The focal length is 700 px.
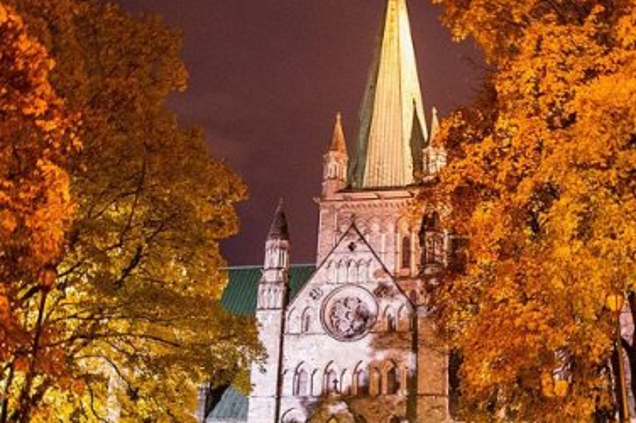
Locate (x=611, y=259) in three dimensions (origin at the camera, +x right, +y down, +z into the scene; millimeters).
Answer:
(4893, 801, 11226)

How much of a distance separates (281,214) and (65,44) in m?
29.3

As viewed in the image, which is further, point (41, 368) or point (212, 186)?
point (212, 186)

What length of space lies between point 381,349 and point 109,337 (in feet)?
74.7

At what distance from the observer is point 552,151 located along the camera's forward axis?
12.6 meters

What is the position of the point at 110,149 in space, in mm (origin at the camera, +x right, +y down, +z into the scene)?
(-4754, -1420, 17284)

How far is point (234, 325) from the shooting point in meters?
20.5

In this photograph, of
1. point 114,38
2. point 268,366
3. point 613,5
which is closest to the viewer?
point 613,5

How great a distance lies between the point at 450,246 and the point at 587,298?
27.6m

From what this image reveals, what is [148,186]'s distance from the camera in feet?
59.8

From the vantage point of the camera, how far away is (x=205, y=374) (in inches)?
783

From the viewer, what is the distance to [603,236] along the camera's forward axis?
37.3ft

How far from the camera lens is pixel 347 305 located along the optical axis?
41090mm

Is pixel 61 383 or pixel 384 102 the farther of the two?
pixel 384 102

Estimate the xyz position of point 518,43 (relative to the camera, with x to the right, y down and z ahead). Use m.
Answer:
(4.03, -3.39, 13.89)

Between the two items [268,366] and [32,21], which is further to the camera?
[268,366]

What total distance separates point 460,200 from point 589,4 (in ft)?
20.4

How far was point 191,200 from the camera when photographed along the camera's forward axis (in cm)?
1888

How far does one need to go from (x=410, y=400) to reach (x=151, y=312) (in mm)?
22576

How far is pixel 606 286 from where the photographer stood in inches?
453

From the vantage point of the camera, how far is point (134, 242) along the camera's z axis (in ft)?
63.2

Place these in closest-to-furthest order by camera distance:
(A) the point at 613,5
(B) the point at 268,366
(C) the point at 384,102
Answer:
(A) the point at 613,5, (B) the point at 268,366, (C) the point at 384,102

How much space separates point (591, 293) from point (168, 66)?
11858mm
